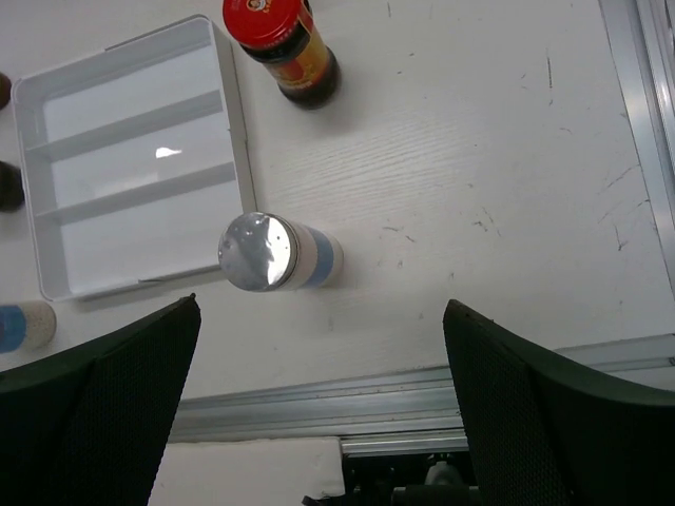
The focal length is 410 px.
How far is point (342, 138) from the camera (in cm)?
43.4
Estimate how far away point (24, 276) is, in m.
0.53
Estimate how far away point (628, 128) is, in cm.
37.0
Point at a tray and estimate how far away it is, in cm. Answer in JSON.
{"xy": [134, 158], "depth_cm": 48.7}
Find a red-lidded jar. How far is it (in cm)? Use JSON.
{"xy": [275, 31], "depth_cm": 31.4}
